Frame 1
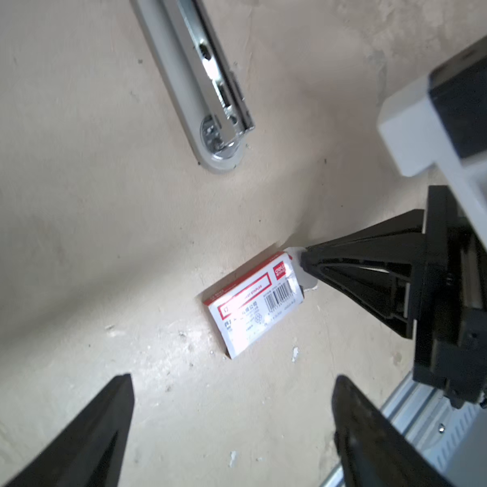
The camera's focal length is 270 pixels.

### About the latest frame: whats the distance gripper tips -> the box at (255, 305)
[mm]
roughly 99 mm

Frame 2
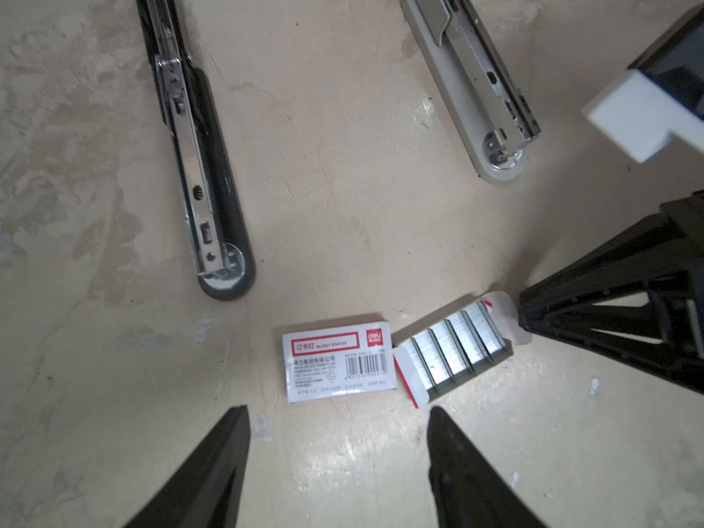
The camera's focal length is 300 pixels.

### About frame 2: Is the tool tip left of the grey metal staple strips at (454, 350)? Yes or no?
yes

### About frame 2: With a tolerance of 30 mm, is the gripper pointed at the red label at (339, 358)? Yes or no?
no

